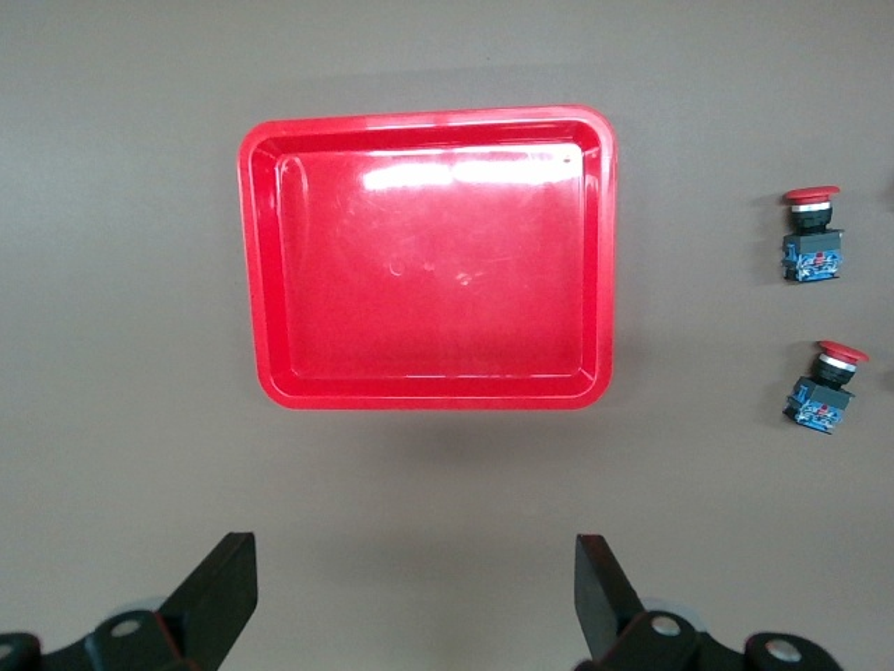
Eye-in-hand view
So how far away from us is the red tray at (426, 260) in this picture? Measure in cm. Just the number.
51.3
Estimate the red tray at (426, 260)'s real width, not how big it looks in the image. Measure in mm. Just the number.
328
